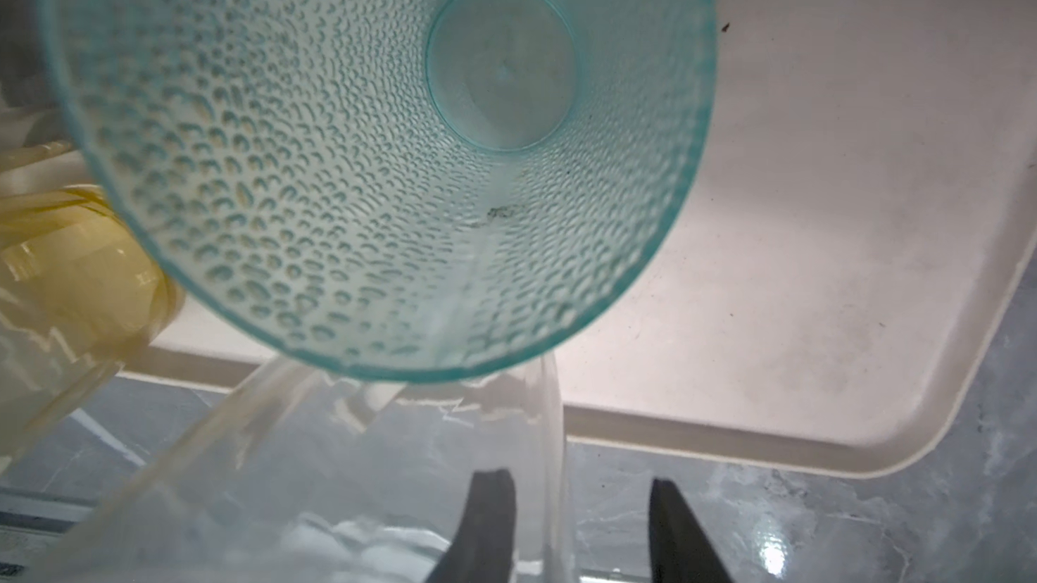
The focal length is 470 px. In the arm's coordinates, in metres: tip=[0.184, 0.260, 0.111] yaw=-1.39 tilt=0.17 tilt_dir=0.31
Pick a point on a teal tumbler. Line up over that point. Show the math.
Teal tumbler: pixel (464, 136)
Spot straight below the gripper: (571, 289)
Gap right in the image ≈ -0.039 m
Gap up in the image ≈ 0.057 m
Image right, in the arm's axes = (cos(yaw), sin(yaw)) = (cos(-1.39), sin(-1.39)) = (0.180, -0.984)
Image up, in the arm's axes = (-sin(yaw), cos(yaw)) = (0.984, 0.180)
Move = gap right × image right + gap up × image up = -0.039 × (0.180, -0.984) + 0.057 × (0.984, 0.180) = (0.049, 0.049) m
Goal = tip + move = (0.184, 0.260) + (0.049, 0.049) = (0.233, 0.309) m
Distance to move = √(0.049² + 0.049²) = 0.069 m
Lined up already (within 0.02 m)? 0.069 ≥ 0.02, so no
